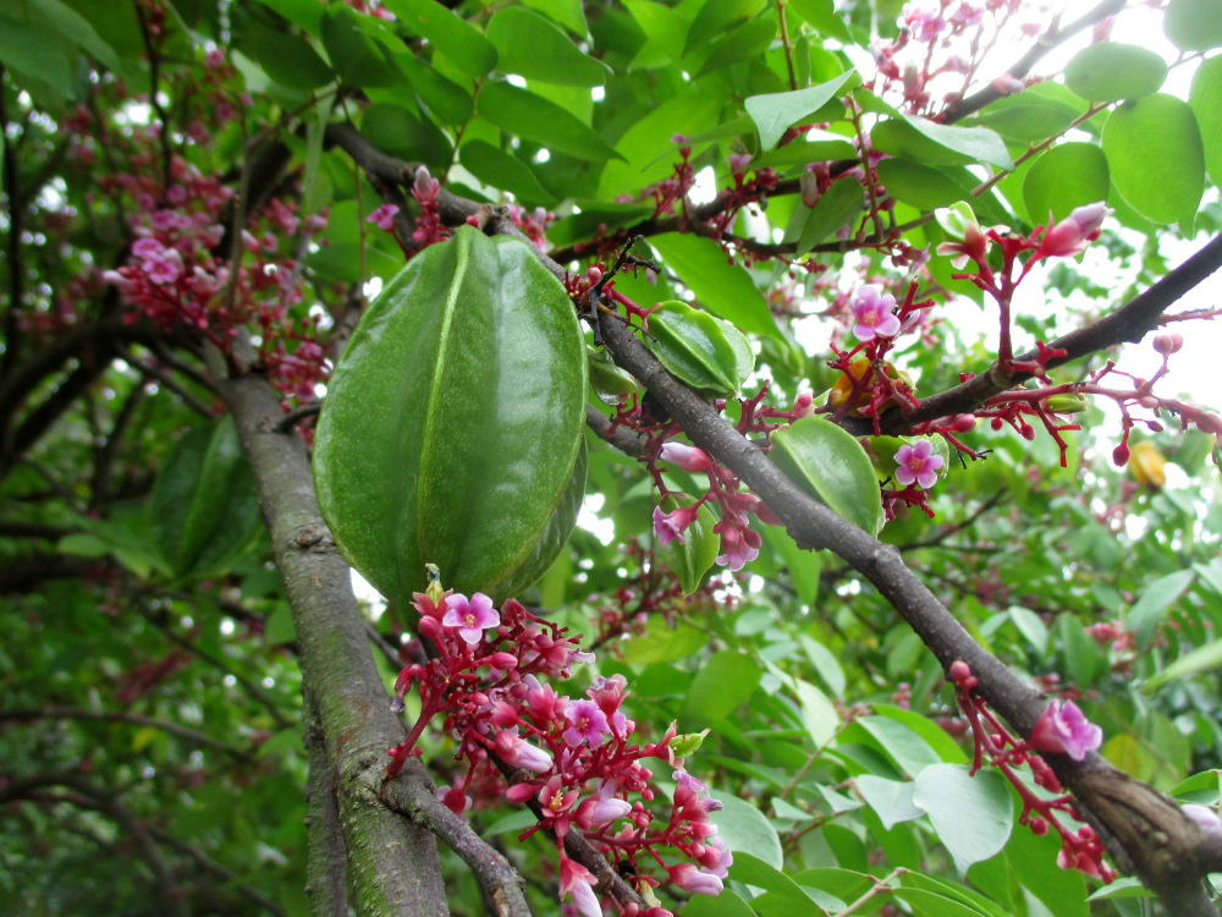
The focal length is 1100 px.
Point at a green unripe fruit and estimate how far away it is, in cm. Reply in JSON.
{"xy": [457, 424], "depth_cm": 21.8}
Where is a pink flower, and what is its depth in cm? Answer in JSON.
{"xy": [1066, 731], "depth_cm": 14.5}
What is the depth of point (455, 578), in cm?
21.8
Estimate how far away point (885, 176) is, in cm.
27.3
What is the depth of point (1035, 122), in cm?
27.2
